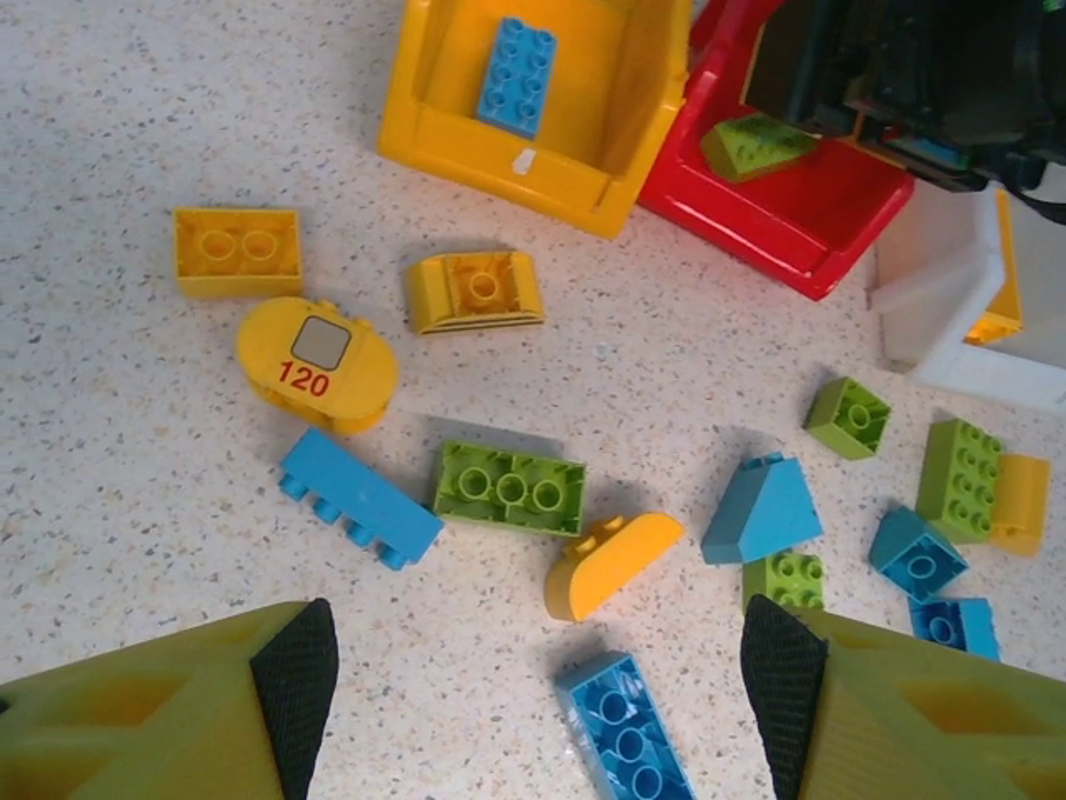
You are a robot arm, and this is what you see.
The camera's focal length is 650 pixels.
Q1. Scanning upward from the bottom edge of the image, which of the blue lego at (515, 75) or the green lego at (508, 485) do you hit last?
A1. The blue lego.

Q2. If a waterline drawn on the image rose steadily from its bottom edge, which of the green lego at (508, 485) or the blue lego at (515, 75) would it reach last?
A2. The blue lego.

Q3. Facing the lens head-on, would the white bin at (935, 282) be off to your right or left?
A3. Left.

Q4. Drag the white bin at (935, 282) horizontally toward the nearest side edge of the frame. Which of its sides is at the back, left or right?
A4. Left.

